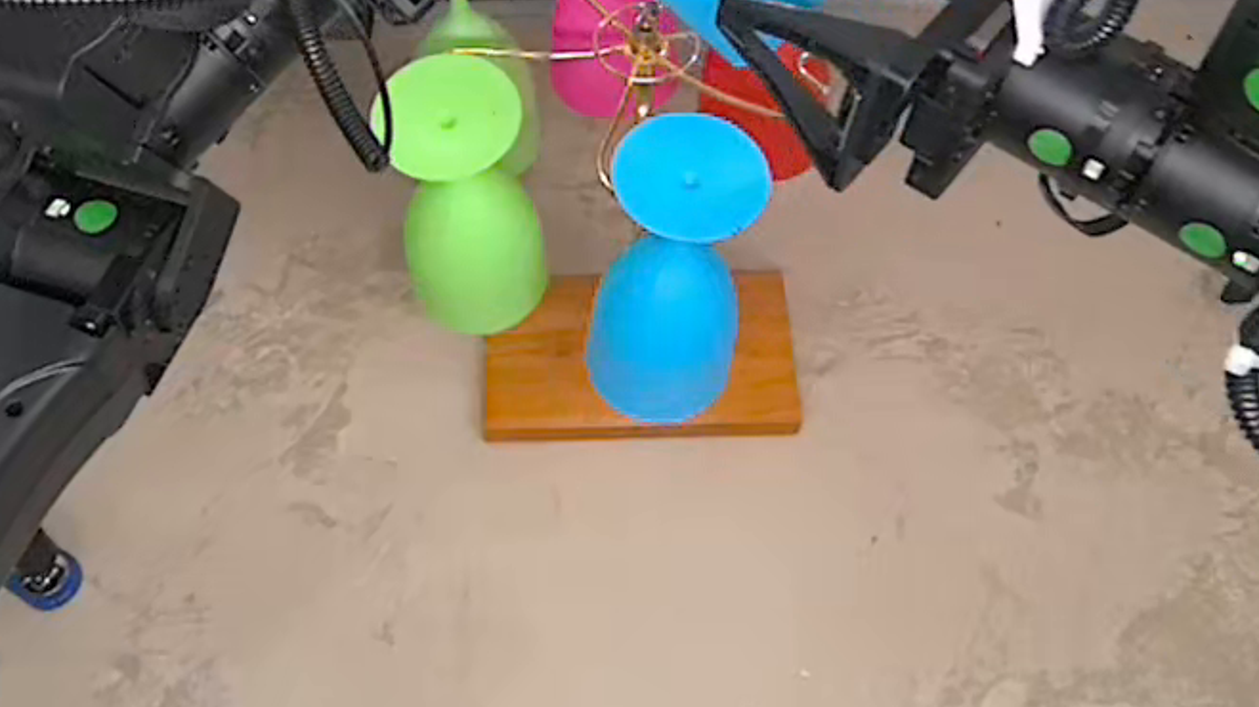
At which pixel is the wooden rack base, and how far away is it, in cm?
(530, 396), 96.9 cm
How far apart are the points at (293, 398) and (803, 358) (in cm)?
35.5
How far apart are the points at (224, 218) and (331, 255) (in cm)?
49.7
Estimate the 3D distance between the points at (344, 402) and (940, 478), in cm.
40.3
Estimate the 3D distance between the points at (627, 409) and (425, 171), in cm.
18.5
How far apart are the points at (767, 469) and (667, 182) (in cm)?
34.9
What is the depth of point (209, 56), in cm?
54.8
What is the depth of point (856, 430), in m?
0.979
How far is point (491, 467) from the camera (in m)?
0.966
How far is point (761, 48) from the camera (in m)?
0.529
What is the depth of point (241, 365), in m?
1.016
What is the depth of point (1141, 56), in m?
0.497
